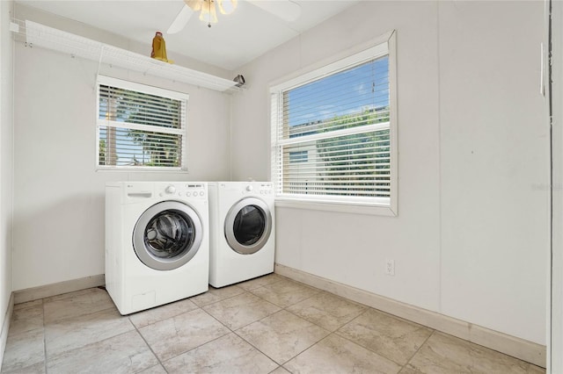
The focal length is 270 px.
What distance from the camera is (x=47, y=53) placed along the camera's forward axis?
89.7 inches

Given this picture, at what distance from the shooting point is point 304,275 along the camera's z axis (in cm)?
255

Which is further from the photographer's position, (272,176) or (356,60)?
(272,176)

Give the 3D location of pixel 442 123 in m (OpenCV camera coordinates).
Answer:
(1.02, -0.40, 1.72)

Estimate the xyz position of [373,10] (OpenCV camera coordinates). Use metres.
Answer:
(0.69, -1.34, 2.06)

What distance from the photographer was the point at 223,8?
1685 mm

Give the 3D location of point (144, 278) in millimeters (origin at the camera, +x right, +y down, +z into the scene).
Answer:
(-1007, 676, 2008)

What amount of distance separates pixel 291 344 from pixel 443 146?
1.53 meters

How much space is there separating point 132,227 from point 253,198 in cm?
107

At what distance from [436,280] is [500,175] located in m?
0.74

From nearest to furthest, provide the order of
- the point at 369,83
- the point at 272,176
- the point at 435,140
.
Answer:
the point at 435,140 < the point at 369,83 < the point at 272,176

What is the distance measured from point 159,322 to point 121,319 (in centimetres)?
29

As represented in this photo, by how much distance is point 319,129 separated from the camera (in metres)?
2.55

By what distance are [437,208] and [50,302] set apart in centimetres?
297

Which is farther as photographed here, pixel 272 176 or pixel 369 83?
pixel 272 176

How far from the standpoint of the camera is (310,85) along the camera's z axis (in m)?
2.66

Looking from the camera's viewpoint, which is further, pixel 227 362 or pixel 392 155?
pixel 392 155

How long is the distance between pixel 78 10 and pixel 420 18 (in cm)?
266

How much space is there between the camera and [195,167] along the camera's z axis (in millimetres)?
3170

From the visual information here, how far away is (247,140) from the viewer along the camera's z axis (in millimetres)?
3260

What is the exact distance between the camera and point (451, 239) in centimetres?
168

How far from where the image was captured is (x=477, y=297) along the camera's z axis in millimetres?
1589

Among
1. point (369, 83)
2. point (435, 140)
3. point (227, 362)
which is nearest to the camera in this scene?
point (227, 362)
